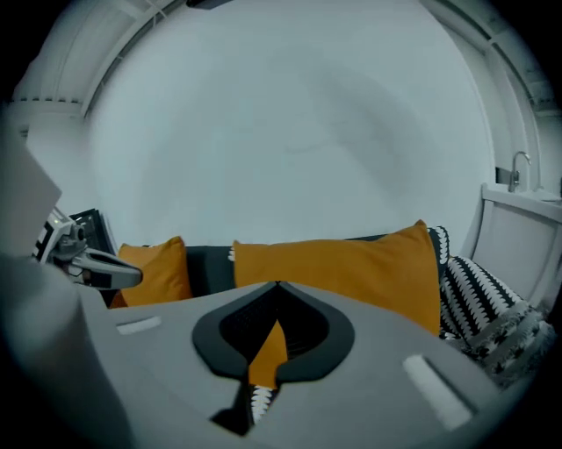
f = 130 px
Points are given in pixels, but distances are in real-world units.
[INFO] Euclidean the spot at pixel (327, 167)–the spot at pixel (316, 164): 4 cm
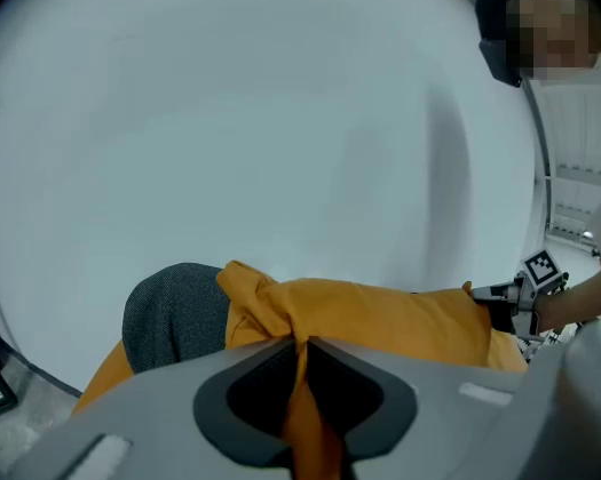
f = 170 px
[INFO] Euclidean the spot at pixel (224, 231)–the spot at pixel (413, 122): 39 cm
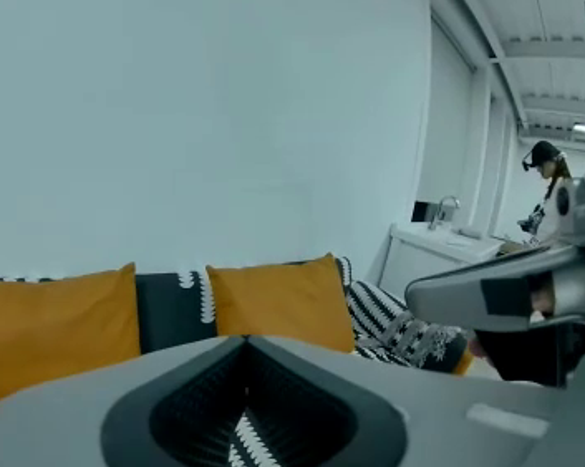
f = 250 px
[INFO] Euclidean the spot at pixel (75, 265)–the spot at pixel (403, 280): 166 cm
